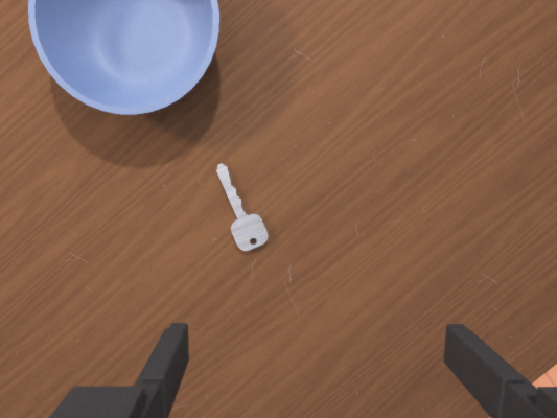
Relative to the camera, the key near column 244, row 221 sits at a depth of 19.3 centimeters.
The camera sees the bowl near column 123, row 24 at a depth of 17.5 centimeters.
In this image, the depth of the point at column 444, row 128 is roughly 19.7 centimeters.
